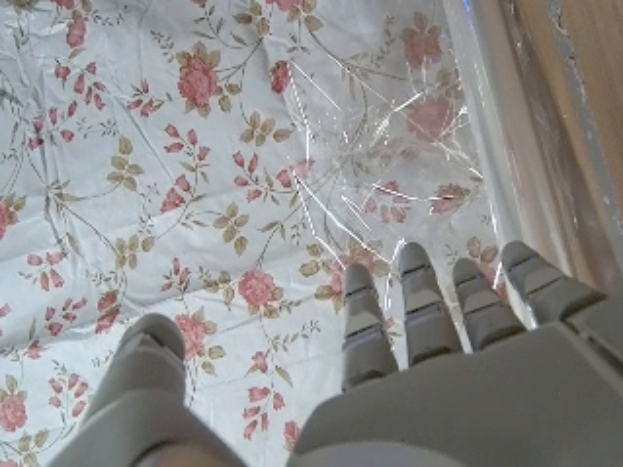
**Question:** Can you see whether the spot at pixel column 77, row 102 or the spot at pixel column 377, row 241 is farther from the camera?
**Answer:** The spot at pixel column 77, row 102.

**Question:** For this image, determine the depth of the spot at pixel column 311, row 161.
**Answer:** Around 59.9 centimeters.

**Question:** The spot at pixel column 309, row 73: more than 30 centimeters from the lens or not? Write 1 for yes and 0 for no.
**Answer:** 1

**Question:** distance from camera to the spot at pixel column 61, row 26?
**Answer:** Around 69.3 centimeters.

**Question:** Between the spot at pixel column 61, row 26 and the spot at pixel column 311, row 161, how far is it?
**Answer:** Around 41.6 centimeters.

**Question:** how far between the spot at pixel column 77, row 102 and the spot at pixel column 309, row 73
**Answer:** Around 34.5 centimeters.

